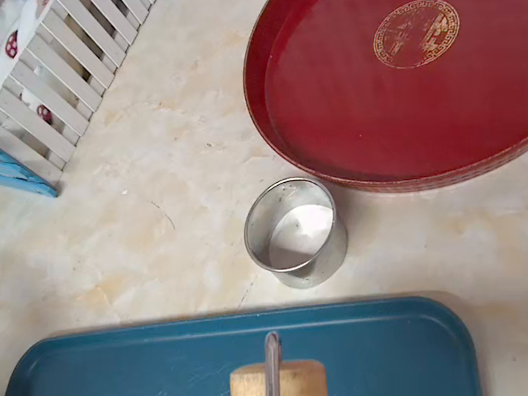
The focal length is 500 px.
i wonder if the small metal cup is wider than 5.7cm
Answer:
yes
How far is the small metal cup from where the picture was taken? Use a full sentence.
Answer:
The camera sees the small metal cup at a depth of 38.9cm.
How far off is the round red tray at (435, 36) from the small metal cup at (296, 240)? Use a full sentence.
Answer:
As the crow flies, the small metal cup at (296, 240) to the round red tray at (435, 36) is 19.7cm.
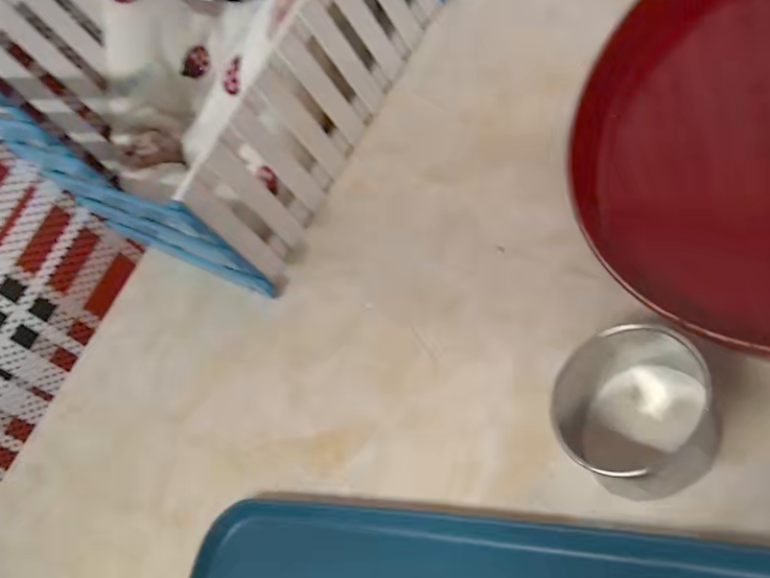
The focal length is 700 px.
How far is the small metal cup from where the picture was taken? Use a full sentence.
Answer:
The camera sees the small metal cup at a depth of 35.6cm.
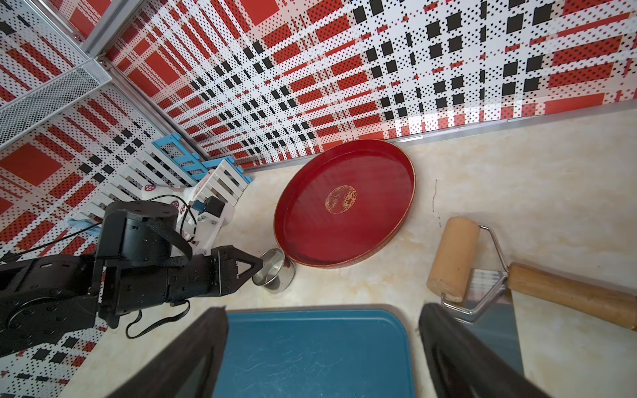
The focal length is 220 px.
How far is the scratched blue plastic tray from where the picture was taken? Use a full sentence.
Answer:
The camera sees the scratched blue plastic tray at a depth of 29.4cm.
